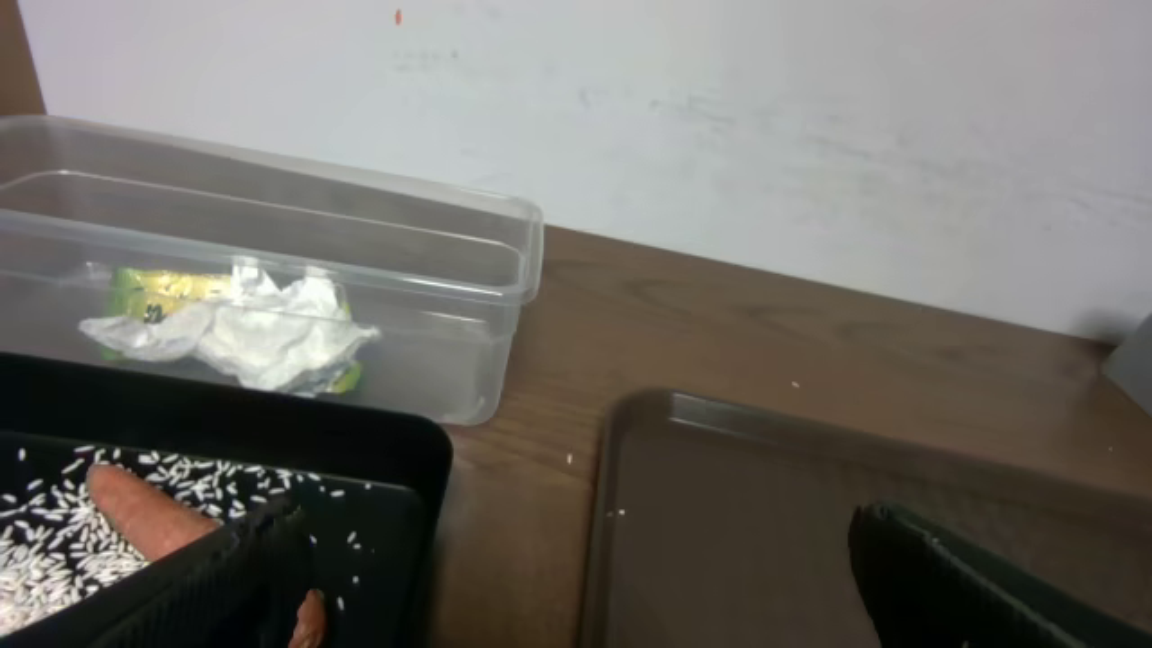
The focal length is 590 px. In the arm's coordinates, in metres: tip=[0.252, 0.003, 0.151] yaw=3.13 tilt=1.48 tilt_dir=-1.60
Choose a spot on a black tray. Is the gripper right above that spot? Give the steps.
Black tray: at (74, 405)
Where the gripper would land: below the image
Error right in the image ≈ -0.212 m
Error up in the image ≈ 0.148 m
Image right, in the arm's axes = (cos(yaw), sin(yaw)) = (cos(3.13), sin(3.13)) = (-1.000, 0.012)
Image up, in the arm's axes = (-sin(yaw), cos(yaw)) = (-0.012, -1.000)
Move = error right × image right + error up × image up = -0.212 × (-1.000, 0.012) + 0.148 × (-0.012, -1.000) = (0.210, -0.151) m
Target = tip + move = (0.252, 0.003) + (0.210, -0.151) = (0.462, -0.148) m
Length of the move = √(0.210² + (-0.151)²) = 0.259 m
Lined up (within 0.02 m)? 0.259 ≥ 0.02, so no
